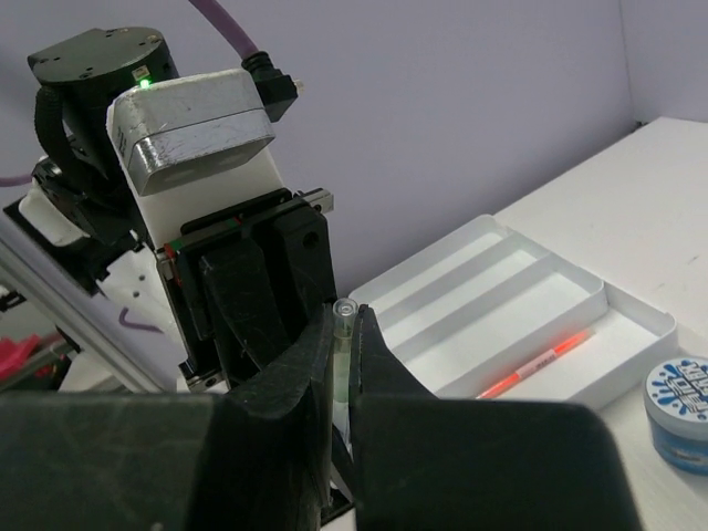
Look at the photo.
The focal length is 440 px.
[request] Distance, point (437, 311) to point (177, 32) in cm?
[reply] 48.8
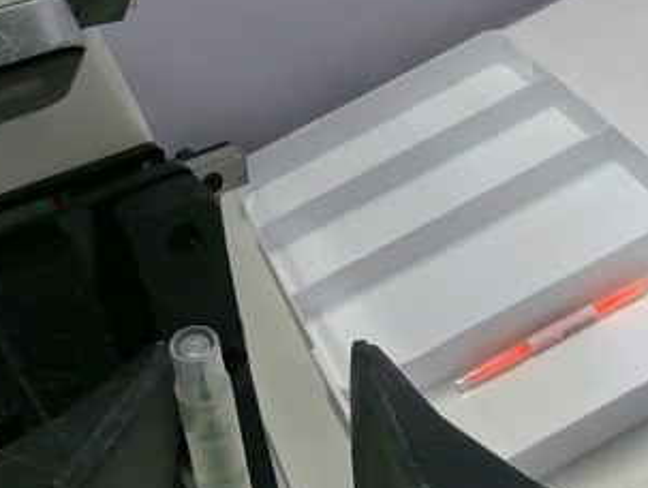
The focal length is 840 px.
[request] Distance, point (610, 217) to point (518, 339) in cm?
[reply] 11.9
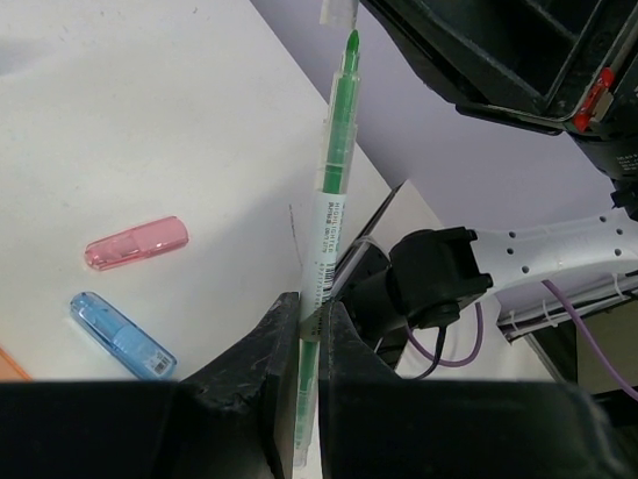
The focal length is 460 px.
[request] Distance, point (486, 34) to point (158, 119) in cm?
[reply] 36.3
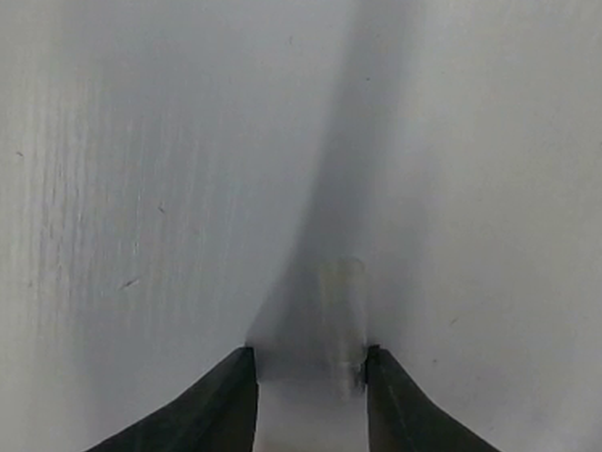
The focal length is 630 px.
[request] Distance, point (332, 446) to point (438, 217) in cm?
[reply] 6.5
